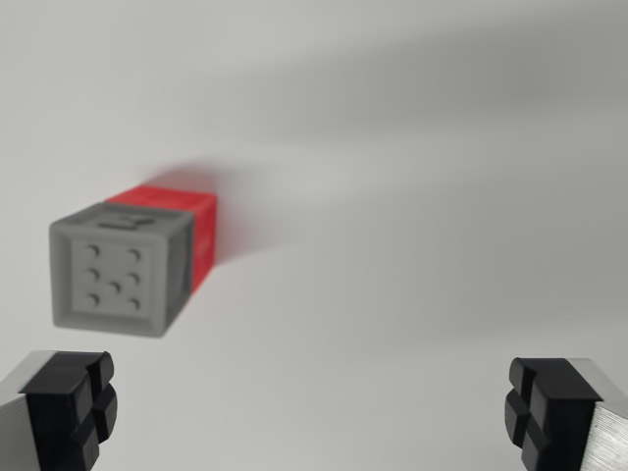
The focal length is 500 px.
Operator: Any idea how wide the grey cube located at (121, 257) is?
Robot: 7.2 centimeters
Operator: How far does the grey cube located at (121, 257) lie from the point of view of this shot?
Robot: 24.3 centimeters
